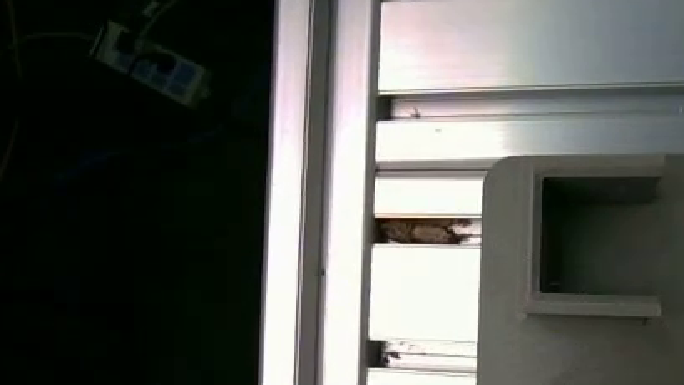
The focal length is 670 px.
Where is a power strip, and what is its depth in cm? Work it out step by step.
Pixel: (181, 79)
Opposite edges: (143, 84), (162, 47)
Size in the image = sqrt((162 - 143)^2 + (84 - 47)^2) = 42 px
Physical size: about 6.9 cm
Distance = focal length * physical size / size in the image = 670 * 6.9 / 42 = 110.1 cm
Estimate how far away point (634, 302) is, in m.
0.155
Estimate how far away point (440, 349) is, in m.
0.203
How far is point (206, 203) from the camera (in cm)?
105.6
